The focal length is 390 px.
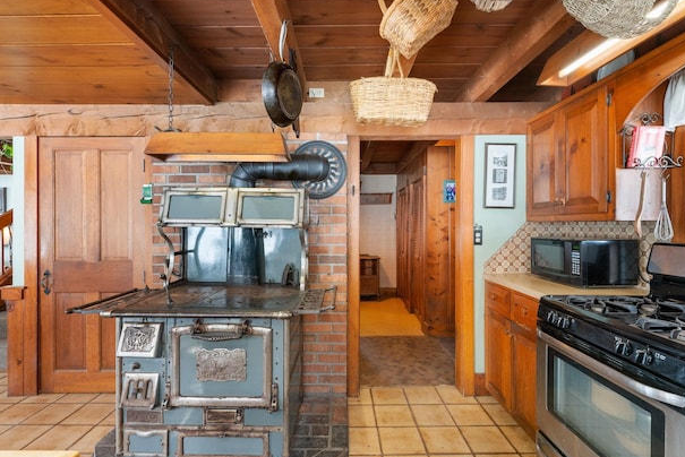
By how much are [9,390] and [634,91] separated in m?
4.34

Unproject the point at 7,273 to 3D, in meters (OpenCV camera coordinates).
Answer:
(-3.51, 0.47, 4.11)

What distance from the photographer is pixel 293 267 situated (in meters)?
2.64

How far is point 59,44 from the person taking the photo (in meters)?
2.01

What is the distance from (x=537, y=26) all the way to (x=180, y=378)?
244 cm

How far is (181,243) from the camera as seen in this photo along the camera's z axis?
2.65m

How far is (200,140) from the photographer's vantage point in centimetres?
206

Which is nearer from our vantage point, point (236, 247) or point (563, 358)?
point (563, 358)

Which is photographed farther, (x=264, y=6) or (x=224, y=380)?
(x=224, y=380)

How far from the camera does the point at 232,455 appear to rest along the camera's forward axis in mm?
1956

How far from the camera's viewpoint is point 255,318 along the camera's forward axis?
192 cm

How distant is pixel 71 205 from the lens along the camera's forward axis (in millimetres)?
2904

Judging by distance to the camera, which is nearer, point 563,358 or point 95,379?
point 563,358

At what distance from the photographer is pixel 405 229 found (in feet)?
19.8

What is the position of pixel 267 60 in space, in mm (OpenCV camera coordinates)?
(-481, -1083, 2517)

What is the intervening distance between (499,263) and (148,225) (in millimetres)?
2598

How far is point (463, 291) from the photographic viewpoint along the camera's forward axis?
2.93m

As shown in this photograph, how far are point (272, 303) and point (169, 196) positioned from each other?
915 mm

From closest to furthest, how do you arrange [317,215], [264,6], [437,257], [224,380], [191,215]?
[264,6] < [224,380] < [191,215] < [317,215] < [437,257]

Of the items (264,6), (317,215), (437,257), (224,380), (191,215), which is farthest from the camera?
(437,257)

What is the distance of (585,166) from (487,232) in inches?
35.2

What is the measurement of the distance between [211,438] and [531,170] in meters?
2.60

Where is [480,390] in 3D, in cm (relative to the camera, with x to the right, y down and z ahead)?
(102, 120, 290)
